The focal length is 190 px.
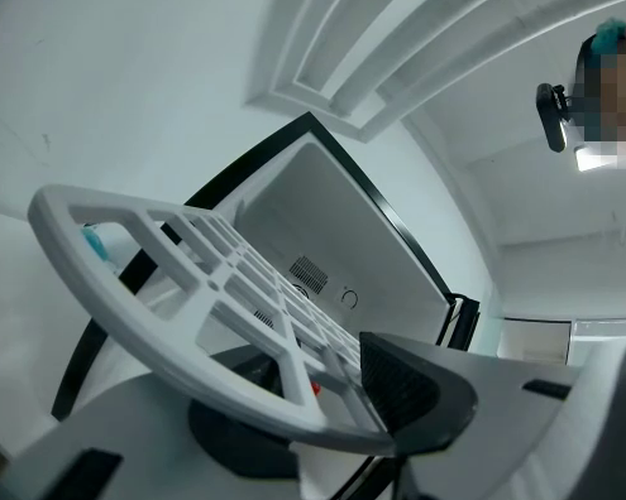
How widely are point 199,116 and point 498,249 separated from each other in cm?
341.5

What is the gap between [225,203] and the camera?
0.161 m

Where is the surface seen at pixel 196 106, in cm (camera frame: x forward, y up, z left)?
(51.4, 49.1, 41.8)

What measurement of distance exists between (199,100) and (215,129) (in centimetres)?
13.4

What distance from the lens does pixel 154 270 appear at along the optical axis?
0.422ft

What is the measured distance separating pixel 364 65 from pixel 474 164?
1883 millimetres

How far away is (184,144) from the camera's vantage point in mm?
562

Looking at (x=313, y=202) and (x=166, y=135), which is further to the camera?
(x=166, y=135)

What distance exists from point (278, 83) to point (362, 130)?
0.517m

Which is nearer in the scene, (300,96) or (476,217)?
(300,96)

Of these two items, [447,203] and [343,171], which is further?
[447,203]

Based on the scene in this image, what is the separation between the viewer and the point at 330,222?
0.308m

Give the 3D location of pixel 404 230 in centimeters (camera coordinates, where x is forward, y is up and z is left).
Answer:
(25.3, 2.7, -13.0)

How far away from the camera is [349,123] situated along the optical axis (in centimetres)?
95.0

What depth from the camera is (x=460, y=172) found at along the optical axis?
1.695 meters

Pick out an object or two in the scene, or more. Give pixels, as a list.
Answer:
- shelf (175, 291)

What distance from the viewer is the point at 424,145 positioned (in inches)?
56.14

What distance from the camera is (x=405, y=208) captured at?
1031 mm
